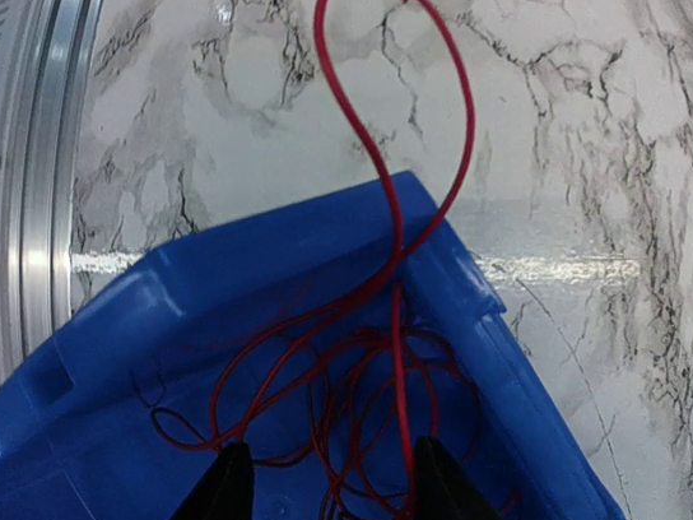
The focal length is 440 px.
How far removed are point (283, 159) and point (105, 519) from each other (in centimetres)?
20.2

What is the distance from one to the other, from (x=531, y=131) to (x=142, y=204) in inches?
6.42

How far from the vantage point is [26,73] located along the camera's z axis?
0.199m

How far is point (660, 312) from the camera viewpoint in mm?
139

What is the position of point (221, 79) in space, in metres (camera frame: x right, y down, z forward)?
(-0.053, -0.077, 0.171)

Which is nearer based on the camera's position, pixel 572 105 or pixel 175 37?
pixel 572 105

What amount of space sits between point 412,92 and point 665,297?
5.01 inches

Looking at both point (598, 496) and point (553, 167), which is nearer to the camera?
point (598, 496)

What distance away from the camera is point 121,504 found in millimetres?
176

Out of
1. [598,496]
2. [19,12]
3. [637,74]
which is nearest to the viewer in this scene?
[598,496]

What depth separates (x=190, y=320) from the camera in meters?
0.052

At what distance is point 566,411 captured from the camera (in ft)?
0.480

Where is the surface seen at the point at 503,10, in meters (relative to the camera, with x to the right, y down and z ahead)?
(0.065, -0.099, 0.150)

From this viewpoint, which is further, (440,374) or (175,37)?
(175,37)

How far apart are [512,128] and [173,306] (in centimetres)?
14.0

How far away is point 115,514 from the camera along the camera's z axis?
17.7cm

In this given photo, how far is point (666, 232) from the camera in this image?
13.9cm

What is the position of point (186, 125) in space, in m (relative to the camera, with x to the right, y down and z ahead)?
(-0.068, -0.057, 0.174)

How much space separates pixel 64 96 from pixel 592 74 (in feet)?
0.834

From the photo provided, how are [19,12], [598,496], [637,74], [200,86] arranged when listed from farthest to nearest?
[19,12] > [200,86] > [637,74] > [598,496]

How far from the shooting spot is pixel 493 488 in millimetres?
148

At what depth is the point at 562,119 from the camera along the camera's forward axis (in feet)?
0.481

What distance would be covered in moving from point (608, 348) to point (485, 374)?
0.079 m
